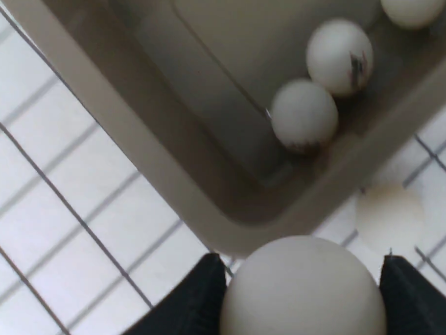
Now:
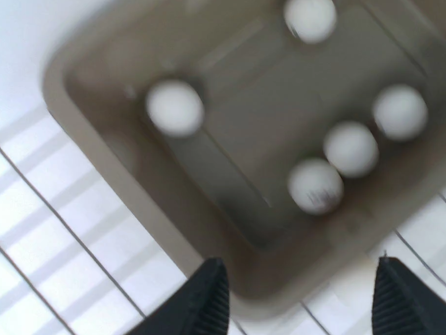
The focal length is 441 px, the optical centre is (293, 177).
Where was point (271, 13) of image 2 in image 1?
out of view
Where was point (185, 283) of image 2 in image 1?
on the gripper
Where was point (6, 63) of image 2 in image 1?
out of view
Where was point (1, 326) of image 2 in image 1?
out of view
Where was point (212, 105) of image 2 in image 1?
out of view
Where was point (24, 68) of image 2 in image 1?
out of view
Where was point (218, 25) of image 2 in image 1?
out of view
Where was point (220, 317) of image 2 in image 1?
on the gripper
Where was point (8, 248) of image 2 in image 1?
out of view
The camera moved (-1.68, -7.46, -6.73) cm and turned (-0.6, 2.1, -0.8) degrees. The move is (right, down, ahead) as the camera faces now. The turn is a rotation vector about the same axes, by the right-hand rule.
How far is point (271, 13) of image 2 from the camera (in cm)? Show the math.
In image 1: out of view, so can't triangulate
Estimated depth: about 34.8 cm
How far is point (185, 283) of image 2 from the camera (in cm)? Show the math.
In image 1: it moves with the camera, so can't triangulate
Estimated depth: about 9.8 cm
